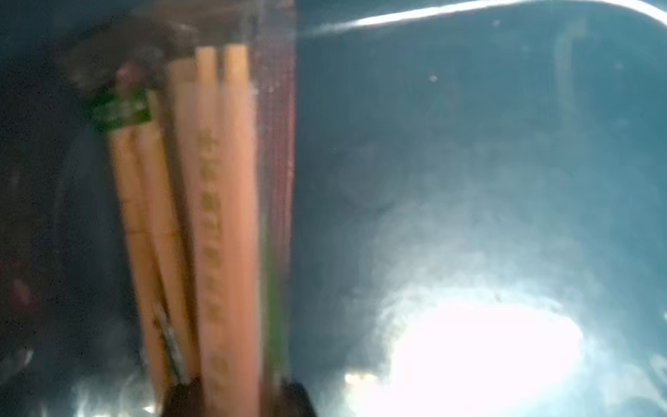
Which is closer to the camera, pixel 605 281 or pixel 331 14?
pixel 331 14

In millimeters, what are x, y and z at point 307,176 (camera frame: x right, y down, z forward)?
(-5, -6, 92)

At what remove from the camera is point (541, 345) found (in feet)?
0.355

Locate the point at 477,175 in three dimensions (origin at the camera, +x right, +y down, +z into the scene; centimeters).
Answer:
(2.4, -0.6, 9.6)

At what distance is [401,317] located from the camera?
0.103m

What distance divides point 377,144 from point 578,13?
0.122 feet

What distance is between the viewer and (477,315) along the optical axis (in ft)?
0.345

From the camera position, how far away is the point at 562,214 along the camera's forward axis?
0.328 feet

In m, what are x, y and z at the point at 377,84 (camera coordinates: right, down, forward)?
(0.007, -0.020, 0.088)

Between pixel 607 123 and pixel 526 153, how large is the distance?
0.014 m

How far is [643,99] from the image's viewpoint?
94mm

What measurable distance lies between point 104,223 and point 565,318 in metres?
0.089

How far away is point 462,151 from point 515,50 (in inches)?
0.70

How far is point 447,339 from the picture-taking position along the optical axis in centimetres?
10.6

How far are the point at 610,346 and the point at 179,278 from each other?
80 millimetres

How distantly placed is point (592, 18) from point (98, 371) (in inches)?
4.37

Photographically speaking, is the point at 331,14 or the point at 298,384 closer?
the point at 331,14

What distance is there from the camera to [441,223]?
0.098 m

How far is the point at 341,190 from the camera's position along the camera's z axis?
0.308 feet

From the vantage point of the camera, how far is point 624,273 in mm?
105
